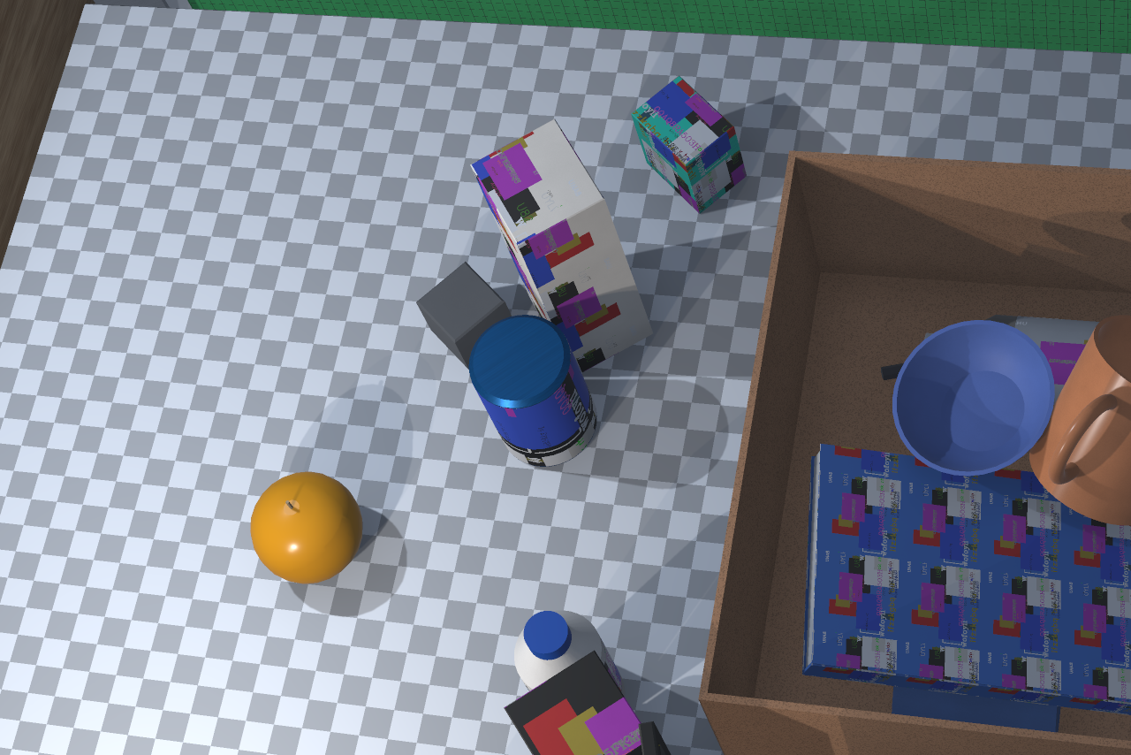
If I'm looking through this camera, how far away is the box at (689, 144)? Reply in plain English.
Close to 1.81 m.
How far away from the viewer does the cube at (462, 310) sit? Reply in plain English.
The cube at (462, 310) sits about 1.81 m away.
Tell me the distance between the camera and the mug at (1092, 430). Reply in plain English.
1.52 m.
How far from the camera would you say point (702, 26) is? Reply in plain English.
Its depth is about 2.20 m.
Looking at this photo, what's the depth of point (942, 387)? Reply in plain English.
Maybe 1.62 m.
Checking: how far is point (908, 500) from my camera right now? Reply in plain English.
1.58 m or so.
